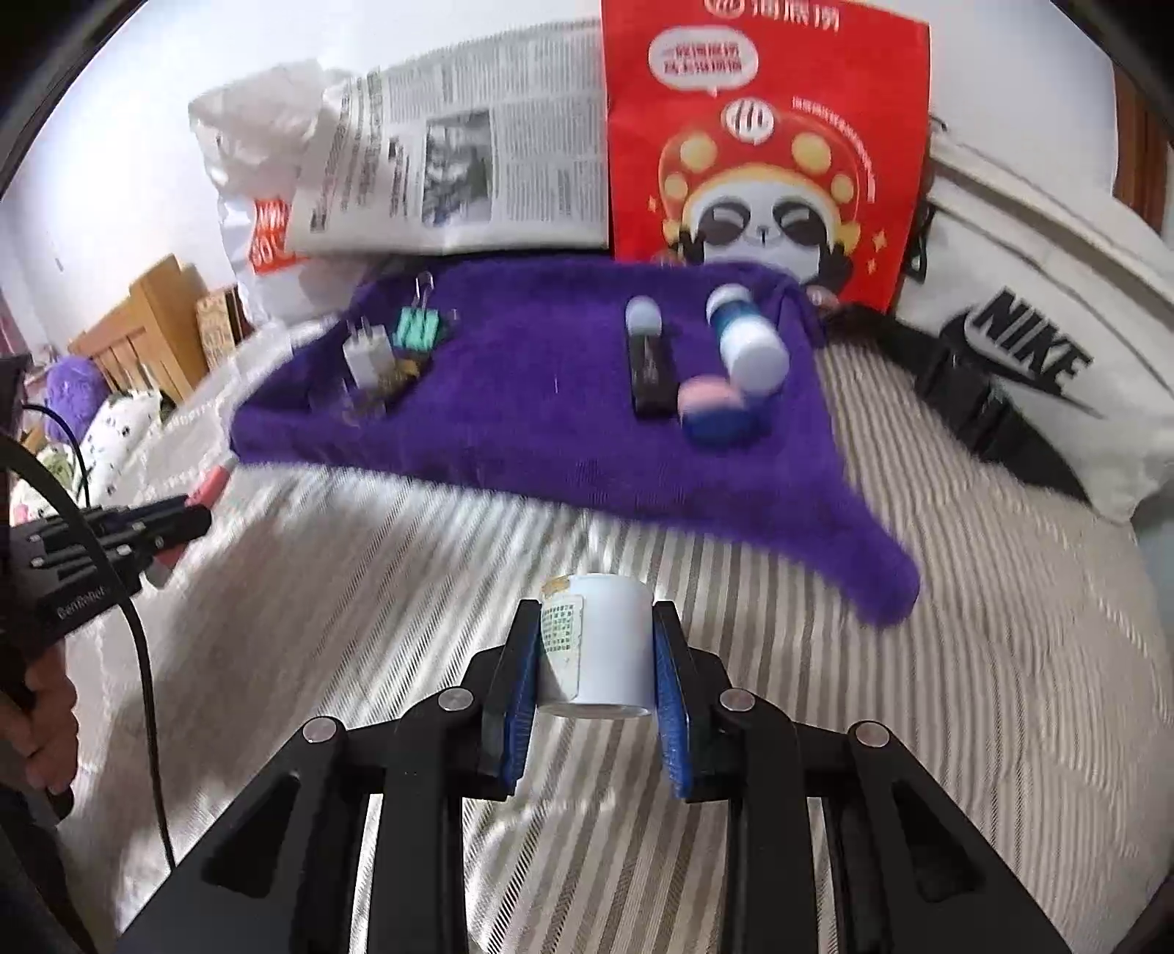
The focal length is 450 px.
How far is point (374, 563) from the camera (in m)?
0.185
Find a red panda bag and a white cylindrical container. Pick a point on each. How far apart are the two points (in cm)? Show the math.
Red panda bag: pixel (768, 130), depth ≈ 21.1 cm
White cylindrical container: pixel (596, 664), depth ≈ 9.4 cm
Difference across the image ≈ 30.6 cm
Depth difference = 21.1 - 9.4 = 11.7 cm
Straight-line distance = √(difference across the image² + depth difference²) = √(30.6² + 11.7²) = 32.8 cm
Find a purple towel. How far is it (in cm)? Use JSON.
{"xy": [523, 405], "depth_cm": 24.4}
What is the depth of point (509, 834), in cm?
11.2
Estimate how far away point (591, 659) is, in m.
0.095
